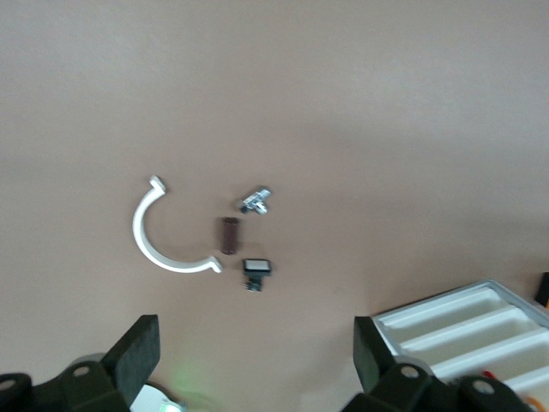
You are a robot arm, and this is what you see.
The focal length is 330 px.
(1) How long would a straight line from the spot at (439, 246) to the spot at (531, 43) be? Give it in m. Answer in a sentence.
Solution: Between the spot at (439, 246) and the spot at (531, 43), the distance is 0.391 m.
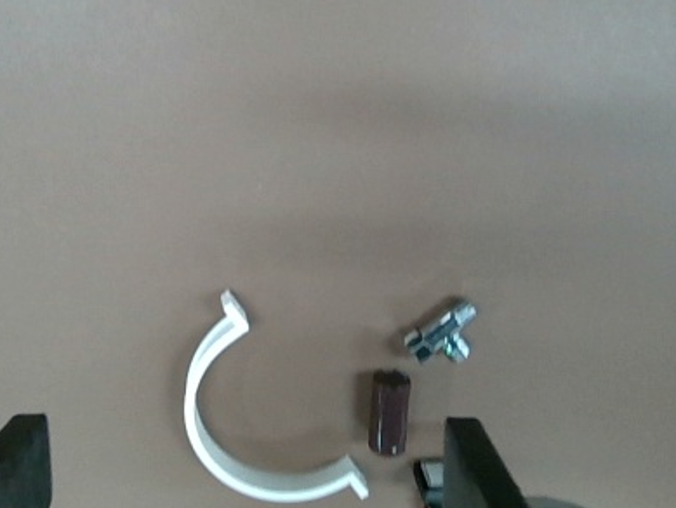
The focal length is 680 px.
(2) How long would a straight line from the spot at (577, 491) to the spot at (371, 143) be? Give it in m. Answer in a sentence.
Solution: Between the spot at (577, 491) and the spot at (371, 143), the distance is 0.360 m.
